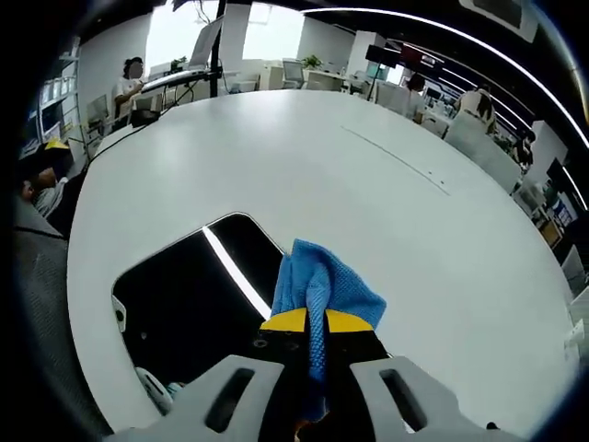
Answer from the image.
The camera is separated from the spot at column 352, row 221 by 7.9 in.
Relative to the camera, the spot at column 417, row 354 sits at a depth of 4.3 in.
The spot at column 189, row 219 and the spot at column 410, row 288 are 8.9 in apart.
